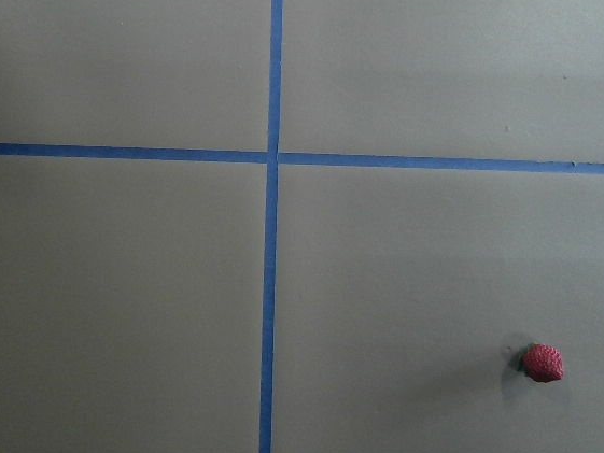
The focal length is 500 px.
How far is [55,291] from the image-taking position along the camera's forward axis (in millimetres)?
414

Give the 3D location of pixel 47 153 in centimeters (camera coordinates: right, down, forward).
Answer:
(-21.6, -6.2, 41.8)

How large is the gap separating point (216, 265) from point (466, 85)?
0.885 feet

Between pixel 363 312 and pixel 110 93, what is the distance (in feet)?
0.942

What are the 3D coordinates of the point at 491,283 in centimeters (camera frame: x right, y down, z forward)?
(16.4, 4.9, 43.9)

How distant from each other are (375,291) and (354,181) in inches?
3.78

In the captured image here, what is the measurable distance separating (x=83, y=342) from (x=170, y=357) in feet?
0.241

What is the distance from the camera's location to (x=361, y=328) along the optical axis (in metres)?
0.429

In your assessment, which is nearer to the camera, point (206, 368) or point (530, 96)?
point (206, 368)

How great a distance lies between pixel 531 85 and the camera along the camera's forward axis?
1.476ft

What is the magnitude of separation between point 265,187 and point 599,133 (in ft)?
0.988

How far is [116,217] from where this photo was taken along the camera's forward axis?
16.54 inches

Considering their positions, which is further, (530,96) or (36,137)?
(530,96)

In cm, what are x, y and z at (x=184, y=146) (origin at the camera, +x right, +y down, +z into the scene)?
(-10.1, -6.8, 42.6)

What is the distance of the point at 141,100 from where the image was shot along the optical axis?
0.425 m

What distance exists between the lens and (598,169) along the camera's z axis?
450mm

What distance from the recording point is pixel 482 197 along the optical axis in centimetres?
44.2

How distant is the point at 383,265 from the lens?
0.433m

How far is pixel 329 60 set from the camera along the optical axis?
438 millimetres

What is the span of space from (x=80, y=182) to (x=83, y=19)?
142 mm
